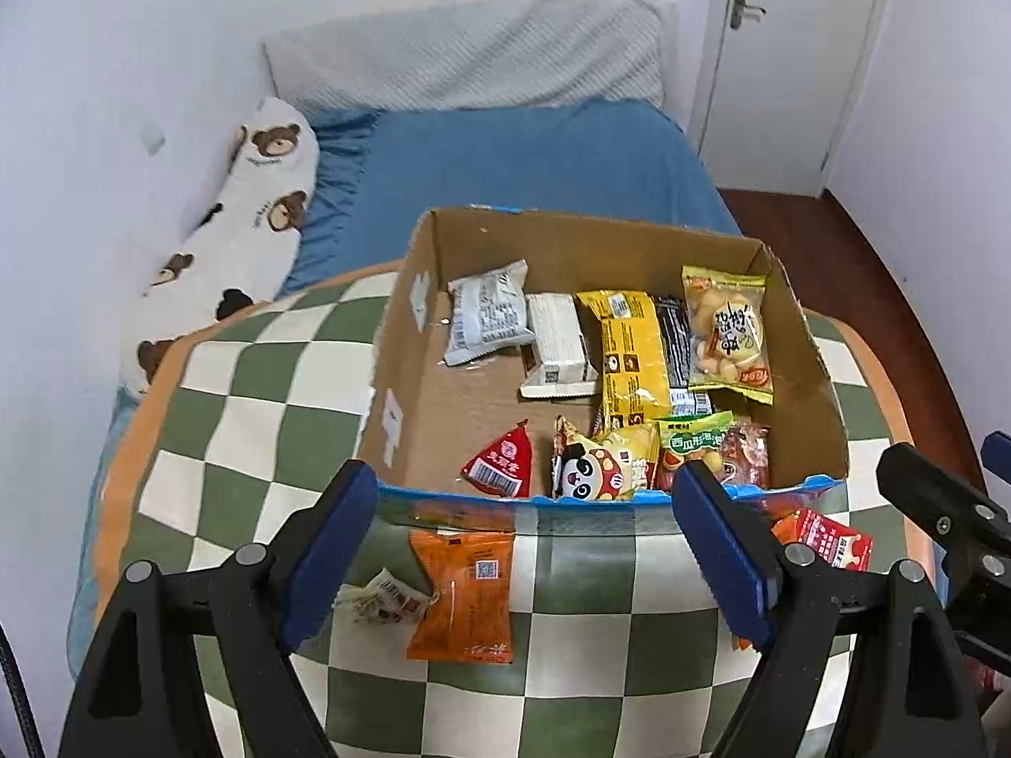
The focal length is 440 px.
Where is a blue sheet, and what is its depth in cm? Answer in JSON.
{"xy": [519, 160], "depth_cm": 122.1}
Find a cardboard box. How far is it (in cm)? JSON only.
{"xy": [815, 392], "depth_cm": 30.2}
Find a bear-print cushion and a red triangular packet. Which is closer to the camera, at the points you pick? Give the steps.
Bear-print cushion: at (234, 239), depth ≈ 94.7 cm
Red triangular packet: at (498, 466), depth ≈ 31.0 cm
Comparison: 31.0 < 94.7
Closer: red triangular packet
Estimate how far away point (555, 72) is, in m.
1.379
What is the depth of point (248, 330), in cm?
43.0
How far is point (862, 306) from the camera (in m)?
1.492
